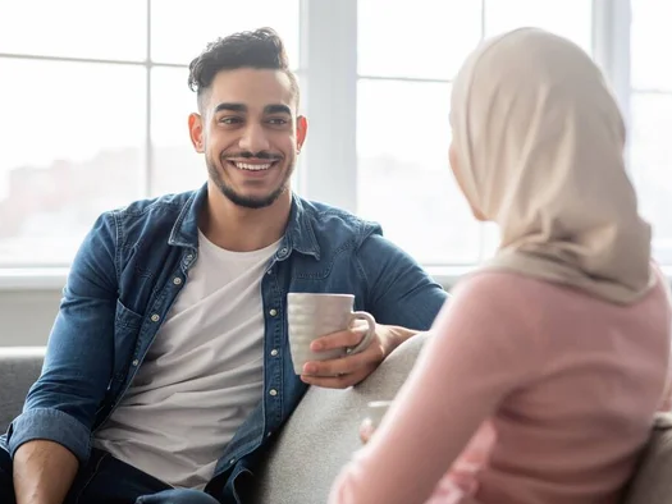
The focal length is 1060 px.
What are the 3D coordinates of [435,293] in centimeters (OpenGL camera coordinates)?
(20, -8, -213)

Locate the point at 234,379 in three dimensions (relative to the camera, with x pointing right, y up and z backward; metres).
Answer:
(-0.20, -0.25, -2.10)

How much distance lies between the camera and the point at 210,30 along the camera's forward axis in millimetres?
3179

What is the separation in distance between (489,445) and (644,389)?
0.56 ft

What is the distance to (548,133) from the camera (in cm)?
102

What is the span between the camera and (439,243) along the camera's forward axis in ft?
11.5

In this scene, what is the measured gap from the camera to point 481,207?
3.68ft

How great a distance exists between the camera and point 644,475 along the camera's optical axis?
3.64ft

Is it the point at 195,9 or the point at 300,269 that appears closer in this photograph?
the point at 300,269

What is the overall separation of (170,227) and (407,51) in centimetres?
144

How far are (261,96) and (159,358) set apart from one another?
0.60 m

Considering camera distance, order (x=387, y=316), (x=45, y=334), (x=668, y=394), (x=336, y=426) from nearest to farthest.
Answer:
1. (x=668, y=394)
2. (x=336, y=426)
3. (x=387, y=316)
4. (x=45, y=334)

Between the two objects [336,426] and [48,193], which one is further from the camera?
[48,193]

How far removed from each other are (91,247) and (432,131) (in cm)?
154

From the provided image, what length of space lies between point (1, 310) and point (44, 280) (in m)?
0.14

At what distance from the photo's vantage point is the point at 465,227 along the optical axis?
11.6ft

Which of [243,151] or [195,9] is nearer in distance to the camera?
[243,151]

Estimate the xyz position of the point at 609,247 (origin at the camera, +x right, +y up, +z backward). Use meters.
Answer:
(0.26, 0.00, -1.00)

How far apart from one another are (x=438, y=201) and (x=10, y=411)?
1.62 metres

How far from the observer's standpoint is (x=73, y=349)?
2110 millimetres

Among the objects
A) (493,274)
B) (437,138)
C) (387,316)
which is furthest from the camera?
(437,138)

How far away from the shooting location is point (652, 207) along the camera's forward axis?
12.2 feet

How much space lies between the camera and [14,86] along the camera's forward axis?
9.88 ft
